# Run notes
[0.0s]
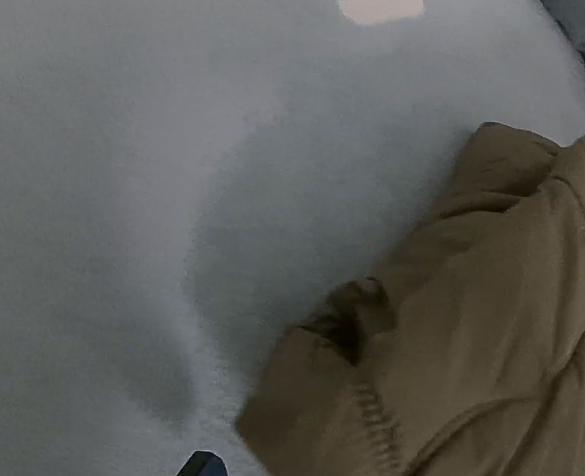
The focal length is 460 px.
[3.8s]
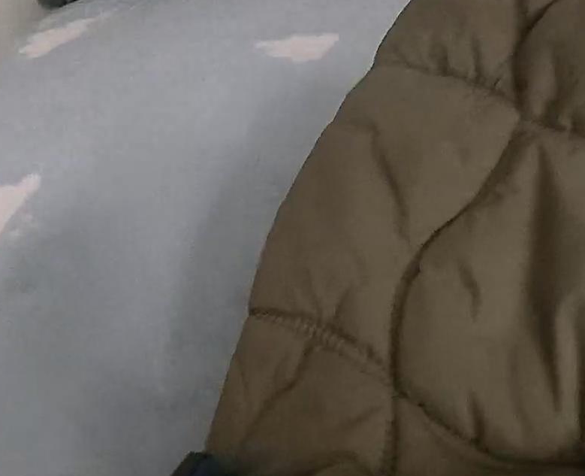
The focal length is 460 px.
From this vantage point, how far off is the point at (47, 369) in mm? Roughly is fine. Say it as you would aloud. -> one hundred eighty-two millimetres
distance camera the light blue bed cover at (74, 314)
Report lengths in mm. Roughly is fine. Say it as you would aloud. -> two hundred two millimetres
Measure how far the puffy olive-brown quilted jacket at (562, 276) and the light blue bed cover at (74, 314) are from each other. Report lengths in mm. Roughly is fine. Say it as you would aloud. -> two hundred one millimetres
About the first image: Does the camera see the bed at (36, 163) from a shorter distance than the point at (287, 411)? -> no
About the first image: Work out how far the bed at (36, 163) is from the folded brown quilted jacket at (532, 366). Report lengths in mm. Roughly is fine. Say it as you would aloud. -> one hundred fifty millimetres
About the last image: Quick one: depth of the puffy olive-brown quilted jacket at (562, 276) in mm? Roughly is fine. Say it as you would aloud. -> one hundred one millimetres
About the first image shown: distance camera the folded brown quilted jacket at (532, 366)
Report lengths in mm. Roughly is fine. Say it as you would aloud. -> one hundred four millimetres
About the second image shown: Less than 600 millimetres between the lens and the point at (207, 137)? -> yes
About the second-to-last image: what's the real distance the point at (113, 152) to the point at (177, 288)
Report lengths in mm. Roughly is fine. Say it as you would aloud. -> forty-seven millimetres
